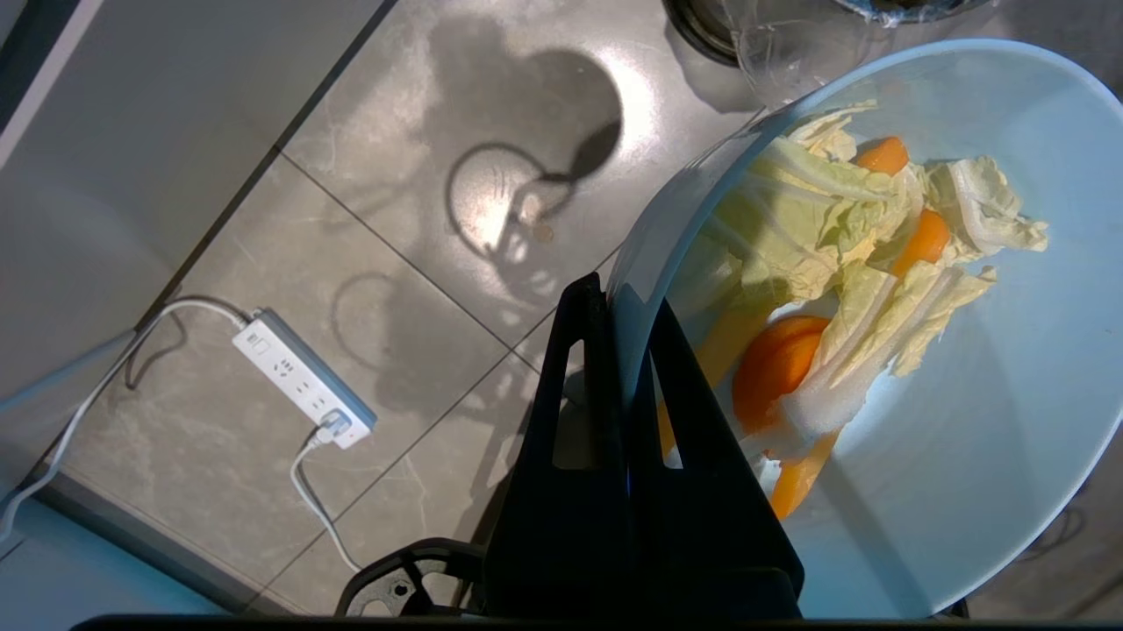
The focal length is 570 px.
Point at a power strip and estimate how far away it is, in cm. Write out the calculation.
Location: (267, 340)
Edge pixels: (249, 324), (364, 436)
Size in the image = √((364 − 249)² + (436 − 324)²) = 161 px
Actual size ≈ 20.9 cm
Distance from the camera = focal length × actual size / size in the image = 570 × 20.9 / 161 = 74.0 cm
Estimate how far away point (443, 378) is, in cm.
79.4
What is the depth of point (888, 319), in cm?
12.2
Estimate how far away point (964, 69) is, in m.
0.095
